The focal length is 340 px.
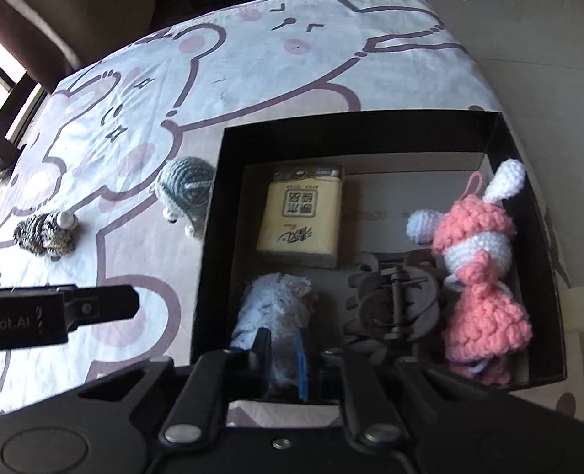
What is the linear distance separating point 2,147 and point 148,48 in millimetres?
393

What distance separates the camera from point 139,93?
0.403 m

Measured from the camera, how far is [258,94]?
33.9 centimetres

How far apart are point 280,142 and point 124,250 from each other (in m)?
0.171

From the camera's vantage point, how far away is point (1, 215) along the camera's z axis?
39.4 centimetres

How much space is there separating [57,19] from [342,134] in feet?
2.121

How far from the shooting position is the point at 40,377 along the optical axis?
0.246 m

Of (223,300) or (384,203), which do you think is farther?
(384,203)

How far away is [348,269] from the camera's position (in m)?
0.231

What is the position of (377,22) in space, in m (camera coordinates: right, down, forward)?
(0.112, -0.281, 0.372)

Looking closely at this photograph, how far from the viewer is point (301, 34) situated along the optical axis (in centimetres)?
38.7

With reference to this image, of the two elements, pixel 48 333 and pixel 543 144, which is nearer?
pixel 48 333

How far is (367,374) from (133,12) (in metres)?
1.048

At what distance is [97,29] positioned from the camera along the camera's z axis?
579mm

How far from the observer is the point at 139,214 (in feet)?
0.979

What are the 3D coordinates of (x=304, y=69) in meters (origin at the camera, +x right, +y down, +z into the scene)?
(0.014, -0.185, 0.345)

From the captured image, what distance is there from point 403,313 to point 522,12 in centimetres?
99.6

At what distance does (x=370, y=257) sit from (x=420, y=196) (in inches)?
3.22

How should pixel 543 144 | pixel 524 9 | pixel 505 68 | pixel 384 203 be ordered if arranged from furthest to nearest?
pixel 524 9 > pixel 505 68 > pixel 543 144 > pixel 384 203

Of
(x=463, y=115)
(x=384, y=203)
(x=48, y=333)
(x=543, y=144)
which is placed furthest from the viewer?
(x=543, y=144)

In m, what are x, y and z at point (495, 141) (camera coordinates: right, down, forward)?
(0.143, -0.069, 0.203)

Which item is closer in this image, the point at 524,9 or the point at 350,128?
the point at 350,128

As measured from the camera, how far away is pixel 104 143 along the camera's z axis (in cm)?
36.9
